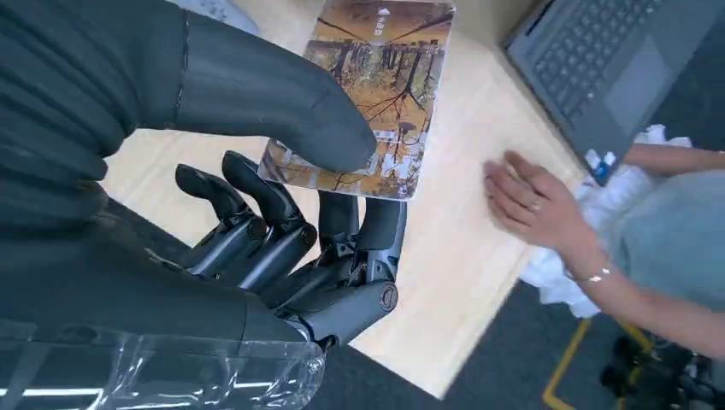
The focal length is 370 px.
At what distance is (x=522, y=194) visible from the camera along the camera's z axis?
419 millimetres

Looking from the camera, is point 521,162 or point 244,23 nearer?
point 244,23

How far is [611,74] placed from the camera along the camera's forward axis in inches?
19.12

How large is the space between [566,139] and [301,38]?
14.13 inches

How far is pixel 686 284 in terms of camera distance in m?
0.651

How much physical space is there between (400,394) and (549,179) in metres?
1.197

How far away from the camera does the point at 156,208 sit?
0.299 metres

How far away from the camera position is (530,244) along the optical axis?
19.27 inches

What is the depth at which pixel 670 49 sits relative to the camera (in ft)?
1.731

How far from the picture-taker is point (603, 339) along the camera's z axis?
1837 millimetres

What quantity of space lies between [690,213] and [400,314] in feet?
2.037

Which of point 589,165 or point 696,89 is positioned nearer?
point 589,165

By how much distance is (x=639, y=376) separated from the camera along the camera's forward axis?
6.328ft

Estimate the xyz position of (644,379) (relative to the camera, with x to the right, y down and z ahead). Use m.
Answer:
(1.477, 0.904, 1.922)

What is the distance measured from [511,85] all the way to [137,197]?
16.05 inches

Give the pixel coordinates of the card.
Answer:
[377, 77]

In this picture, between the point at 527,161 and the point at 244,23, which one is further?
the point at 527,161

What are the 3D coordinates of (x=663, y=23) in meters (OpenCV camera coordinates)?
(0.418, -0.257, 0.511)
